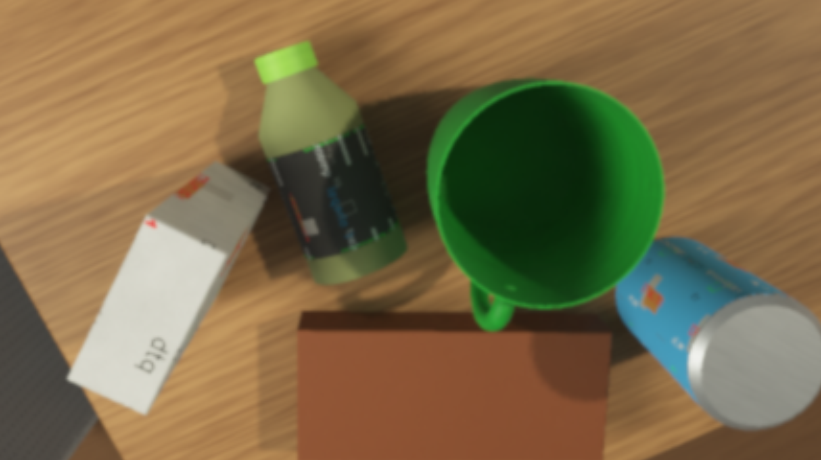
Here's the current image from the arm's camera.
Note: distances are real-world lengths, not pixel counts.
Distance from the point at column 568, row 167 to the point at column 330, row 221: 5.7 in
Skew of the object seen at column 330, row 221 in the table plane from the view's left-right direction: 71°
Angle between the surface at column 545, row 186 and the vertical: 90°
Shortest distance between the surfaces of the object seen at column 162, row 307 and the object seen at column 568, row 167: 3.3 in
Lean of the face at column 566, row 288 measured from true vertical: 0°
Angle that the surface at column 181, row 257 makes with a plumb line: 90°
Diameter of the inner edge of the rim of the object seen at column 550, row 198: 3.8 in
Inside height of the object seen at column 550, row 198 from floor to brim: 4.7 in
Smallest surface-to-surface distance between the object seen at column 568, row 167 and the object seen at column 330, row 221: 0.9 in
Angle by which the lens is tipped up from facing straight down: 13°
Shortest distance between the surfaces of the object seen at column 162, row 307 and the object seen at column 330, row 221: 0.3 in
